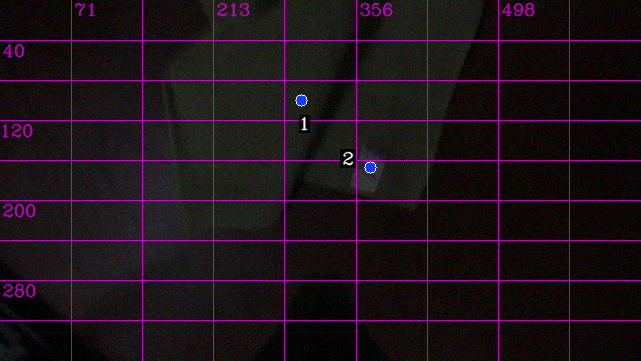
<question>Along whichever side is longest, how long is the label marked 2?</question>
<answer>3.7 centimetres</answer>
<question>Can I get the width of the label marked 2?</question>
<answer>2.1 centimetres</answer>
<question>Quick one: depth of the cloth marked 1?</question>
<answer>26.1 centimetres</answer>
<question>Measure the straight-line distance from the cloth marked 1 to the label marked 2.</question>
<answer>7.7 centimetres</answer>
